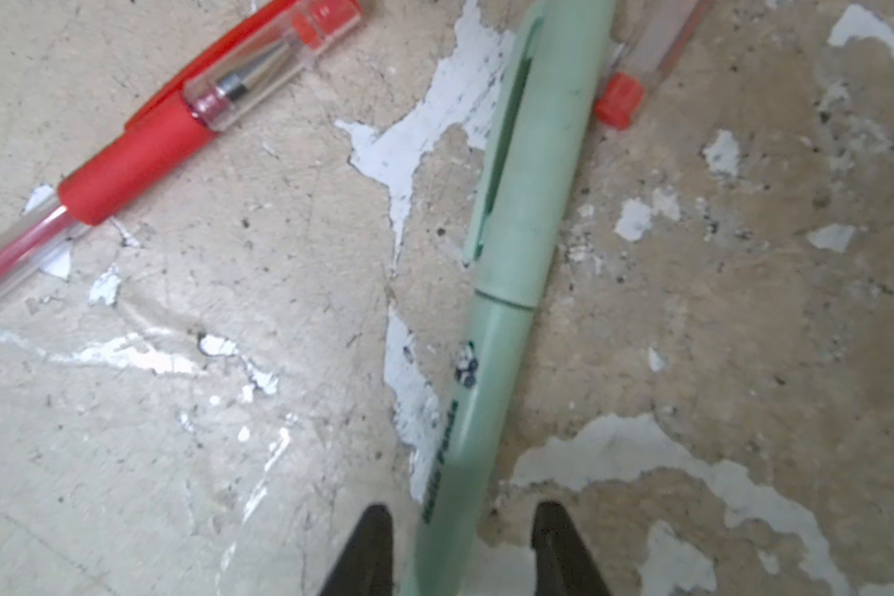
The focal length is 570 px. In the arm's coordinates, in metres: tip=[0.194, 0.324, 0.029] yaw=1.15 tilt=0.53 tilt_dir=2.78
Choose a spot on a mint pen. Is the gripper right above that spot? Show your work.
Mint pen: at (488, 344)
Spot straight below the gripper: (453, 514)
Error right in the picture ~ 0.006 m
Error up in the picture ~ 0.029 m
Picture right, in the arm's axes = (cos(yaw), sin(yaw)) = (cos(1.15), sin(1.15)) = (0.408, 0.913)
Picture up, in the arm's axes = (-sin(yaw), cos(yaw)) = (-0.913, 0.408)
Move = error right * picture right + error up * picture up = 0.006 * (0.408, 0.913) + 0.029 * (-0.913, 0.408) = (-0.024, 0.017) m
Goal = tip + move = (0.194, 0.324) + (-0.024, 0.017) = (0.170, 0.341) m
Length of the move = sqrt((-0.024)**2 + 0.017**2) = 0.029 m
Lined up (within 0.02 m)? 0.029 >= 0.02, so no
